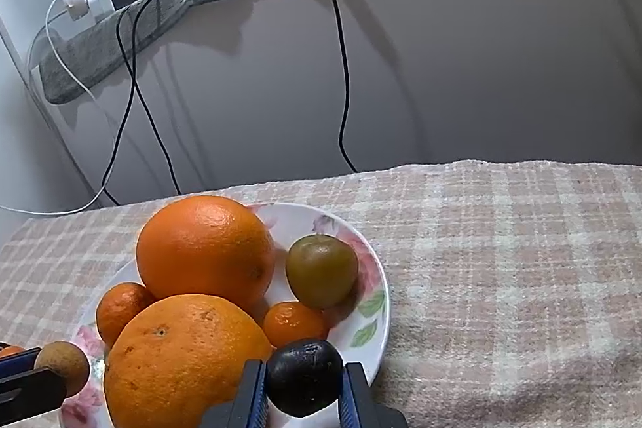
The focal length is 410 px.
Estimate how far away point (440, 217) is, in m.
0.237
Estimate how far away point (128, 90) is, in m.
0.463
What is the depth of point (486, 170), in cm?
26.2
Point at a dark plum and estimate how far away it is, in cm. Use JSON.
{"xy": [304, 376], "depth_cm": 11.3}
